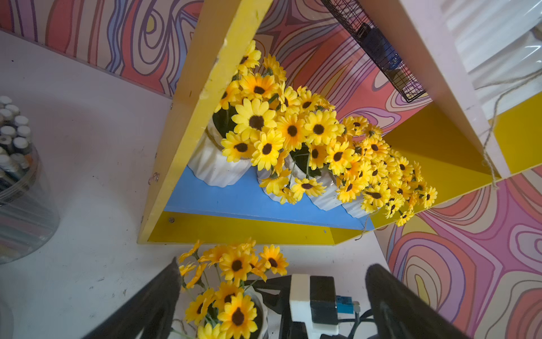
(1) Along the gripper's pointing direction, how far is the fingertip plane from the blue board at pixel (240, 200)?
Solution: Roughly 17.5 cm.
(2) Would a move to the left bring the gripper in line with the blue board at pixel (240, 200)?
Solution: Yes.
